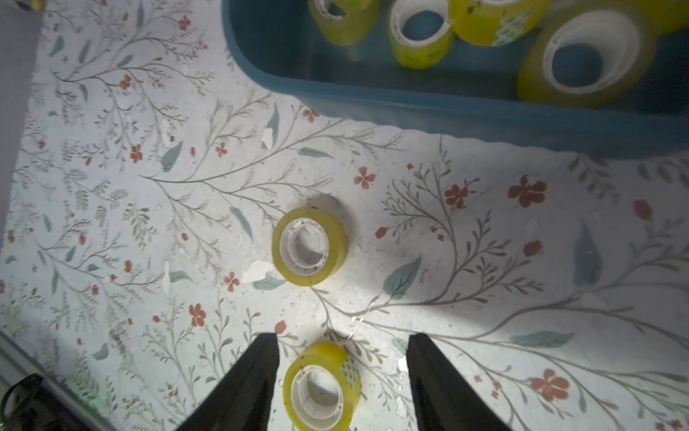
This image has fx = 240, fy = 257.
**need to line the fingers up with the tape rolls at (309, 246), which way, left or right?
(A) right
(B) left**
(B)

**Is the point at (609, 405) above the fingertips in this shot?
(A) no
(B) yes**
(A)

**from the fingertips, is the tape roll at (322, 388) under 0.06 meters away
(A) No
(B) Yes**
(A)

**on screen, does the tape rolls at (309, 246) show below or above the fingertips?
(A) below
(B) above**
(B)

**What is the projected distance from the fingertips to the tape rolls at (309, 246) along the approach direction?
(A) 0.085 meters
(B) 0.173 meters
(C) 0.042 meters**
(A)

